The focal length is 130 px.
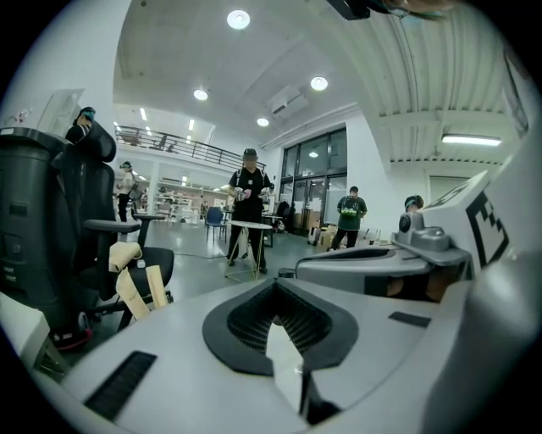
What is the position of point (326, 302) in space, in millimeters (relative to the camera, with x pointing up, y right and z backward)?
(-54, 34, -68)

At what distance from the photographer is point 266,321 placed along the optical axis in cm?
8.6

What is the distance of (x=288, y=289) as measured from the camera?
87 mm

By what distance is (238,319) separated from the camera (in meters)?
0.063

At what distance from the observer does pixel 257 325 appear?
77mm

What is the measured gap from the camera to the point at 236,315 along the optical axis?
6.3cm

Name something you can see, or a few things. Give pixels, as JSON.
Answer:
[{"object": "black office chair", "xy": [76, 221]}]

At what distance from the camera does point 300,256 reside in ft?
7.192

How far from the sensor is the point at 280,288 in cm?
9.4

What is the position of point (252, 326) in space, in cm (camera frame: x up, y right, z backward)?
(-7.8, -1.4, -7.3)

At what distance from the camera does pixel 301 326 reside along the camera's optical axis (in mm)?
74
